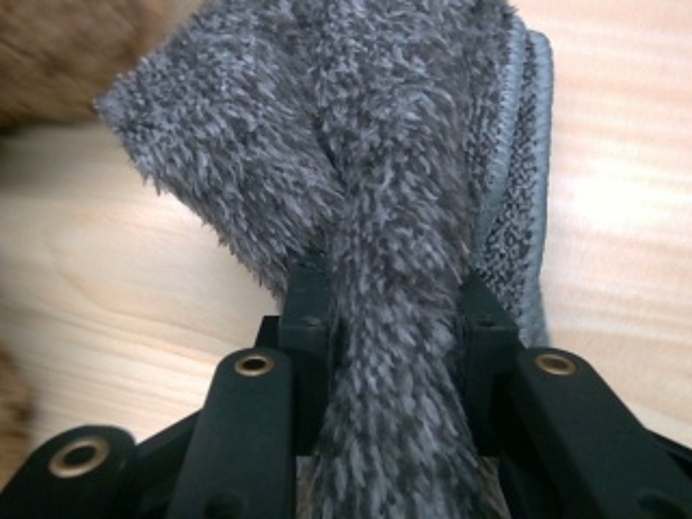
The spot at pixel <42, 104> and the grey fuzzy cloth at pixel <366, 139>: which of them is farther from the lens?
=> The spot at pixel <42, 104>.
Depth of the spot at pixel <621, 236> from the viewer? (Unit: cm)
=> 15.0 cm.
Which one is less deep in the scene, the spot at pixel <381, 334> or the spot at pixel <584, 48>?
=> The spot at pixel <381, 334>.
Give me the depth of the spot at pixel <206, 120>. (Unit: cm)
=> 12.1 cm.
What depth does the camera see the spot at pixel <1, 398> at? (Unit: cm)
=> 12.9 cm.
I want to know how far the spot at pixel <403, 44> is from the camera. (Unit: cm)
=> 12.7 cm.
What is the Euclidean distance between the grey fuzzy cloth at pixel <366, 139> and the spot at pixel <584, 48>? (Unit: cm)
=> 11.7 cm.
